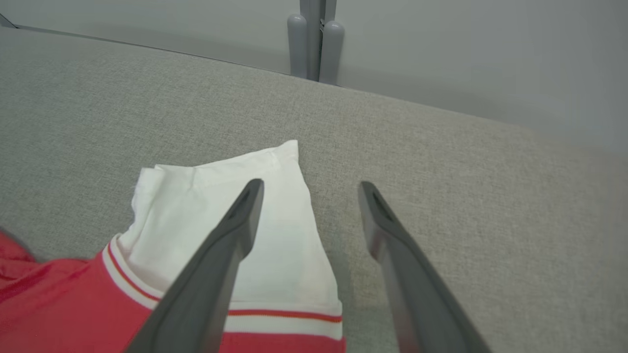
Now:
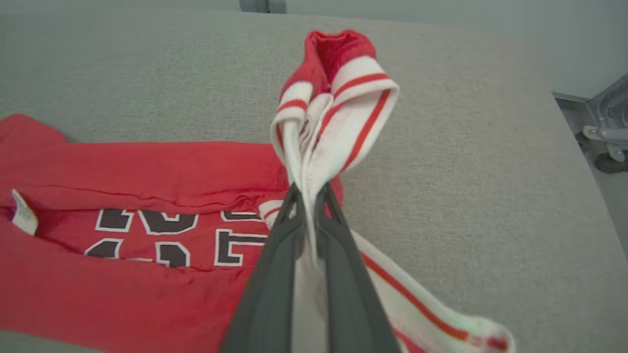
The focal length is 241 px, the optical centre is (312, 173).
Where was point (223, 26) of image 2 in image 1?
[251, 125]
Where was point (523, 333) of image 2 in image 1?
out of view
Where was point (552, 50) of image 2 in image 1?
out of view
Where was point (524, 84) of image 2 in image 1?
out of view
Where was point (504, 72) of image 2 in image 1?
out of view
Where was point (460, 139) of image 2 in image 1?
out of view
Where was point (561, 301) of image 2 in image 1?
out of view
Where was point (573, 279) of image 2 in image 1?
out of view
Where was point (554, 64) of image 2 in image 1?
out of view
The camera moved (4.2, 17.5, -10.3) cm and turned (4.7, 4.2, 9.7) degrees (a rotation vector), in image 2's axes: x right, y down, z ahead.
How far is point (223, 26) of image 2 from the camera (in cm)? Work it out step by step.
In image 1: (251, 125)
Lens distortion: small
Corrected for the turn = (251, 125) rotated by (-4.7, -4.2, -9.7) degrees = (227, 157)
Disparity in y = 157 - 26 = 131 px
Pixels from centre = 157 - 173 = -16 px
Depth = (focal length * move down - pixels from centre * move ahead) / disparity = (241 * 17.5 - (-16) * (-10.3)) / 131 = (4217.5 - 164.8) / 131 = 4052.7 / 131 = 30.9 cm
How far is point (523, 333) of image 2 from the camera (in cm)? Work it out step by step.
In image 1: out of view, so can't triangulate
Estimated depth ≈ 16.8 cm
